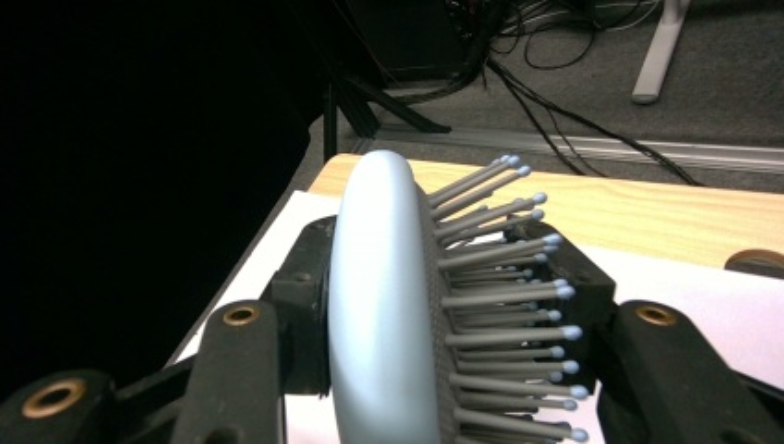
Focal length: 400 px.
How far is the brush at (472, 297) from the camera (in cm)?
7.4
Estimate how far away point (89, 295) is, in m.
1.008
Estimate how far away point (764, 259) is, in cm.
32.9
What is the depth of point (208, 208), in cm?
127.2
